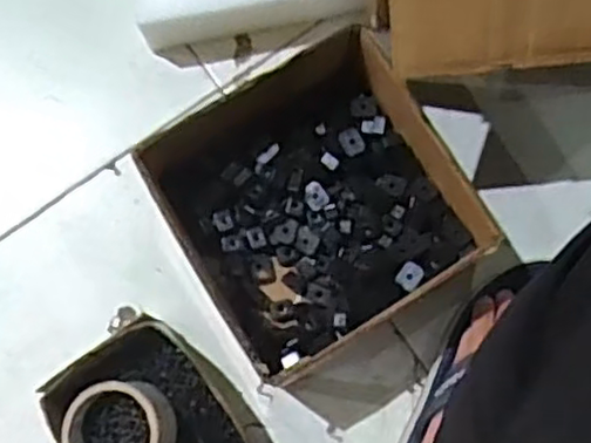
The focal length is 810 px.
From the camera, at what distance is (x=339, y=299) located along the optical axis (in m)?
0.74

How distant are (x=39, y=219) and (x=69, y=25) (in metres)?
0.20

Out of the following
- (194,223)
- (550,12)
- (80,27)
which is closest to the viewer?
(550,12)

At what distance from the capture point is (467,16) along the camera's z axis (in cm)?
61.0

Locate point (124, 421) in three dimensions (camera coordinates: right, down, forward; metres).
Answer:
(-0.152, 0.178, 0.726)

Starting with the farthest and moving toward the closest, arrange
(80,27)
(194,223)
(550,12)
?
(80,27) → (194,223) → (550,12)

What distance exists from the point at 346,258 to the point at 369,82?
6.63 inches

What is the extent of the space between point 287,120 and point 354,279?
163mm

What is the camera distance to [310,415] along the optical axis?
2.498ft

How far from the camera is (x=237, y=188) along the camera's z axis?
2.461 feet

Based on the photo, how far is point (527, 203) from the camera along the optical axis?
781 mm

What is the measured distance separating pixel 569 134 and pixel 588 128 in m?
0.02

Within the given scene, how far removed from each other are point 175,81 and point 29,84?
148mm

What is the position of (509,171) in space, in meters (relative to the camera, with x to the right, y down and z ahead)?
(0.213, -0.049, 0.805)

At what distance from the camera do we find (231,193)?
751 mm

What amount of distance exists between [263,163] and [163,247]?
0.424 ft

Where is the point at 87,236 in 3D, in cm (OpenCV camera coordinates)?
(-20.4, 1.4, 79.9)

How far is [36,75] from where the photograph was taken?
0.83 metres

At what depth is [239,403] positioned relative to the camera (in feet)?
2.52

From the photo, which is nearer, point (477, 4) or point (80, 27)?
point (477, 4)

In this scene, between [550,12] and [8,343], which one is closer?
[550,12]

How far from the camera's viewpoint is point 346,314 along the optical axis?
0.72 meters
